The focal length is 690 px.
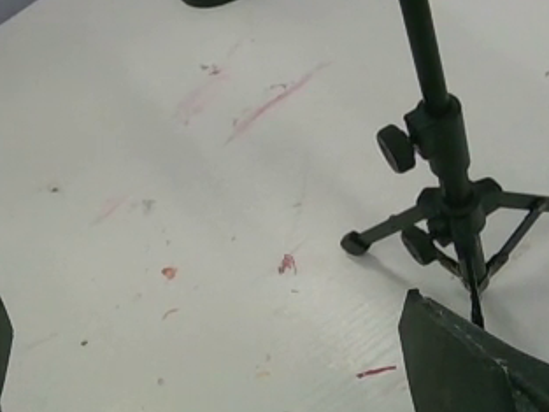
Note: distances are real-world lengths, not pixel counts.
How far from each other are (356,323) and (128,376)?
16.2cm

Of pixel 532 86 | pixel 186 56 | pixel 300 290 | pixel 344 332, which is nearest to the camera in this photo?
pixel 344 332

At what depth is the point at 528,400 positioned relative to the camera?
3.53 inches

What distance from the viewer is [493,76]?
20.40 inches

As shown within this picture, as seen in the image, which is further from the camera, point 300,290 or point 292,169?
point 292,169

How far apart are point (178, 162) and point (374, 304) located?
8.72 inches

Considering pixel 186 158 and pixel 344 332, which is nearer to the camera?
pixel 344 332

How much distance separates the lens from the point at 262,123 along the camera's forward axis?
571 millimetres

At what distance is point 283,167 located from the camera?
536mm

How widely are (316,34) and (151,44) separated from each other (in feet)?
0.58

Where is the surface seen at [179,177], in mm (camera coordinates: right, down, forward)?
(-78, -23, 565)

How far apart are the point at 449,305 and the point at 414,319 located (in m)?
0.30

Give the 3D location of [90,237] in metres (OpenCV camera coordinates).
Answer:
(-0.152, 0.026, 0.560)

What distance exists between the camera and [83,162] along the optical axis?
0.62 metres

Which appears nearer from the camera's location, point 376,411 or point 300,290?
point 376,411

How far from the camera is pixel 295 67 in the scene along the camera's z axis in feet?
1.96

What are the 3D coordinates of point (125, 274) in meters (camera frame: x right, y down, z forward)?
(-0.115, 0.053, 0.524)

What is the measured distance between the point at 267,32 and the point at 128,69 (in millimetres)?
145

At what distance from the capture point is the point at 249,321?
0.46 meters

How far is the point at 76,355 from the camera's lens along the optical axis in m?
0.49

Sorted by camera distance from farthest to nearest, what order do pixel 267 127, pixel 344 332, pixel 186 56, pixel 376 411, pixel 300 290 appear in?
pixel 186 56
pixel 267 127
pixel 300 290
pixel 344 332
pixel 376 411

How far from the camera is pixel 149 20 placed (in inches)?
28.19
